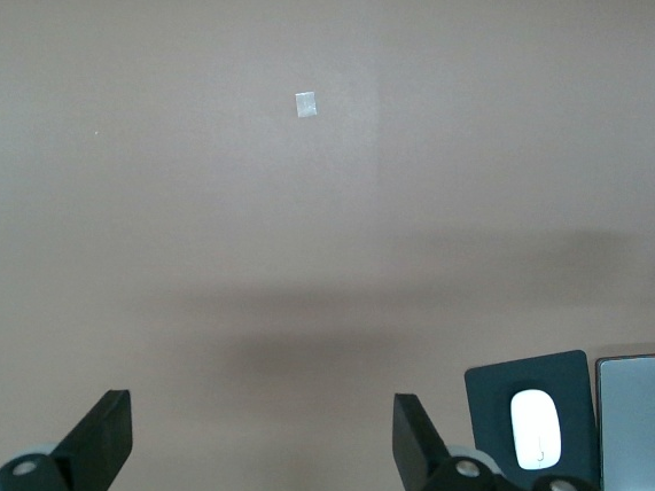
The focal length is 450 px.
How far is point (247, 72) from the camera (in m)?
0.566
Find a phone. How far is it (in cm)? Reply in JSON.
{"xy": [625, 379], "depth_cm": 58.2}
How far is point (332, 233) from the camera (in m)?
0.586
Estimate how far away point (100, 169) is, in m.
0.590
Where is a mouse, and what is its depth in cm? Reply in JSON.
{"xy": [536, 429], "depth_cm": 58.2}
